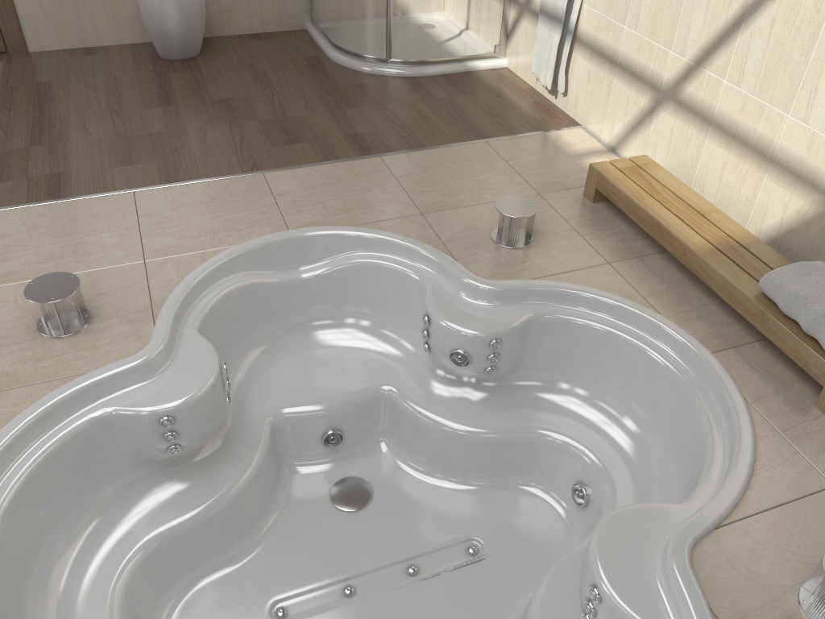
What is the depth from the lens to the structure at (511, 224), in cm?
254.3
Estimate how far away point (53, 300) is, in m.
2.032
